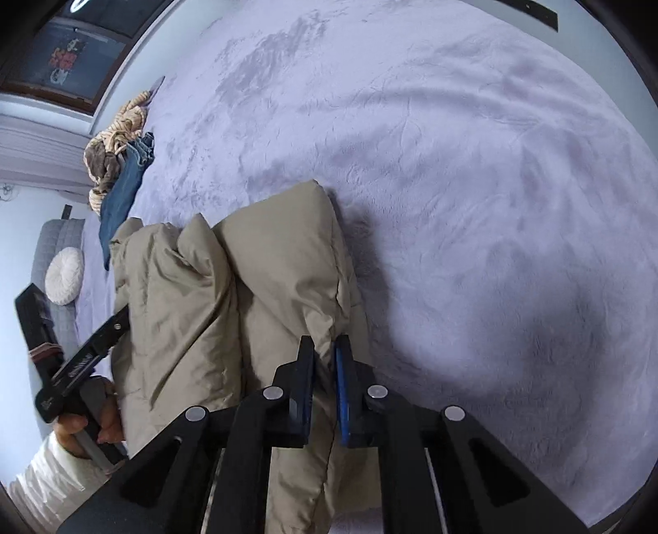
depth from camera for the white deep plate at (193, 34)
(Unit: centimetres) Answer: I can't answer that: there isn't a white deep plate in the photo.
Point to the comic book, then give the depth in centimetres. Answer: I can't spot any comic book.
